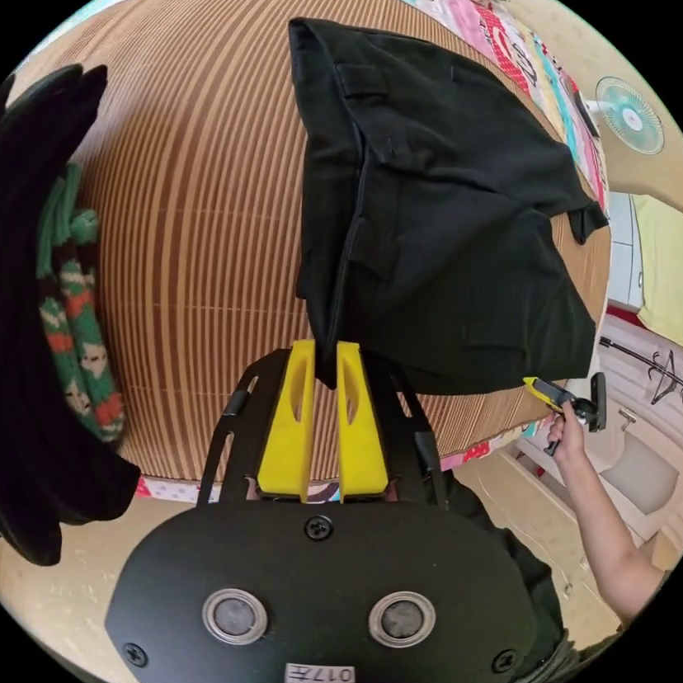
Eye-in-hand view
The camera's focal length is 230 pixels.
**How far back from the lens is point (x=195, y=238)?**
Maybe 17 cm.

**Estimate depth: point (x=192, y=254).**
17 cm, roughly.

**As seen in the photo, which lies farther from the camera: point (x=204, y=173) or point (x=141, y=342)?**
That would be point (x=141, y=342).

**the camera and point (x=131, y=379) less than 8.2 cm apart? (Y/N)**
N.

